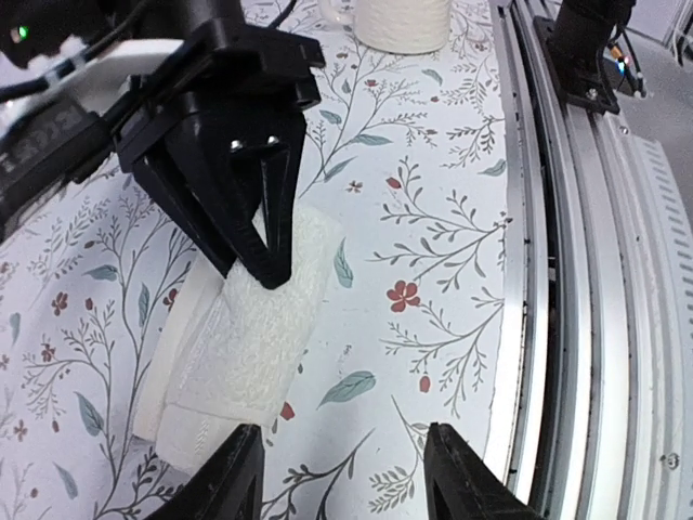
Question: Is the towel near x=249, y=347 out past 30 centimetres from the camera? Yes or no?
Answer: No.

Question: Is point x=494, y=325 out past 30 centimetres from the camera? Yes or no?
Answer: No.

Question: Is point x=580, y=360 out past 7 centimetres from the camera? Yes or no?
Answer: Yes.

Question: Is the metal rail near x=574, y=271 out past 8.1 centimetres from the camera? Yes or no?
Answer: Yes.

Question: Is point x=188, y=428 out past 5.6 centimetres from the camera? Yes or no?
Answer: Yes.

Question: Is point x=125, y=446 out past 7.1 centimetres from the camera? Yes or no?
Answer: Yes.

